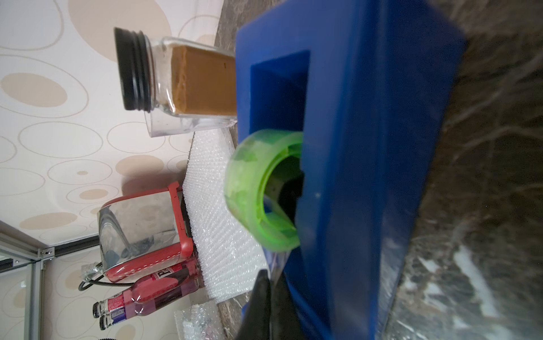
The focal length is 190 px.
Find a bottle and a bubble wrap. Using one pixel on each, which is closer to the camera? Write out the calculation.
Bottle: pixel (165, 280), depth: about 46.6 cm
Bubble wrap: pixel (230, 255), depth: about 28.8 cm
Compare the depths: 28.8 < 46.6
Closer to the camera: bubble wrap
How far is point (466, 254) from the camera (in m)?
0.078
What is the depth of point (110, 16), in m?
0.230
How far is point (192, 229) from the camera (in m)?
0.459
